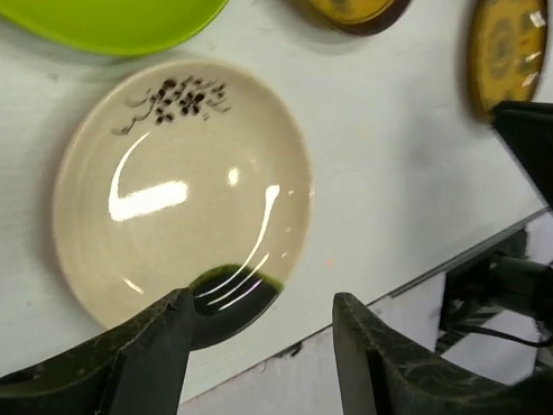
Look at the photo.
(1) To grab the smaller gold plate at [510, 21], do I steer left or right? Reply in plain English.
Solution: To center on the smaller gold plate at [510, 21], the arm must translate right.
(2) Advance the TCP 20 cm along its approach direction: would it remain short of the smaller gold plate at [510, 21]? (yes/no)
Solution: Yes.
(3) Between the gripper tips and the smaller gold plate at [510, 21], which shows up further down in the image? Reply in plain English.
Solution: In the image, the gripper tips appear further down.
